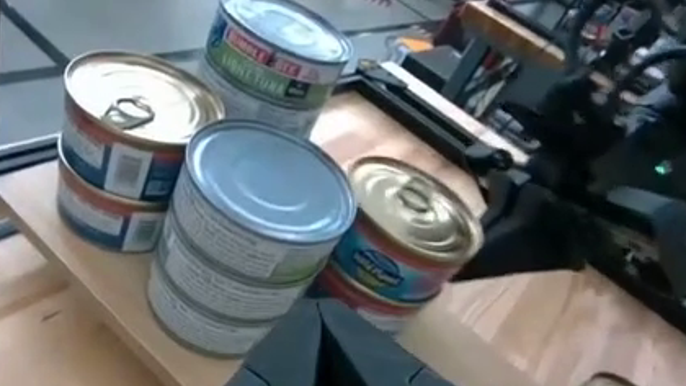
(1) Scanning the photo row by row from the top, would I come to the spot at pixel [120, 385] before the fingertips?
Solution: No.
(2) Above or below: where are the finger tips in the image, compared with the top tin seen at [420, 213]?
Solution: The finger tips appear below the top tin seen at [420, 213] in the image.
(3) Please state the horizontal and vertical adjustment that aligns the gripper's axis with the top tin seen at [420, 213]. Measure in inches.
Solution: Go 2.7 inches right and 1.3 inches down.
